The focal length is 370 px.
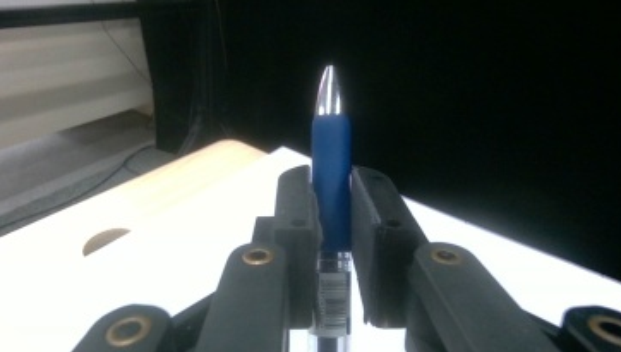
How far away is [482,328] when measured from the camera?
54 millimetres

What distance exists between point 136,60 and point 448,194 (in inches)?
53.31

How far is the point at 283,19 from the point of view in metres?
0.892

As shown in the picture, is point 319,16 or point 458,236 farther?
point 319,16

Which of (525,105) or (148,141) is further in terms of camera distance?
(148,141)

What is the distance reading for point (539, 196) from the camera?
0.600m

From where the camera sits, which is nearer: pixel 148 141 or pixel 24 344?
pixel 24 344

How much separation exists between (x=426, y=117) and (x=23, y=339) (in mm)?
644

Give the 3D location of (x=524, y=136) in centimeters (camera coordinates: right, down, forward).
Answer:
(33.0, -6.1, 58.8)

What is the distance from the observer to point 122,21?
1366mm

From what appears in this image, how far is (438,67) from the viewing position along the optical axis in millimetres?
649

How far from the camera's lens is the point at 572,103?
0.537 m

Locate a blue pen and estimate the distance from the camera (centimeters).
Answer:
(330, 176), 10.4 centimeters

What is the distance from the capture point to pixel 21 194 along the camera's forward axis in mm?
1303

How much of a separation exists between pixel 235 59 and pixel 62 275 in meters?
0.917

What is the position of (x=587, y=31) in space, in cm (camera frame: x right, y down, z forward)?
(36.4, -19.0, 50.1)

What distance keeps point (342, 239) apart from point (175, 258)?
0.253 m

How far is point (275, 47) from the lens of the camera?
0.942 metres
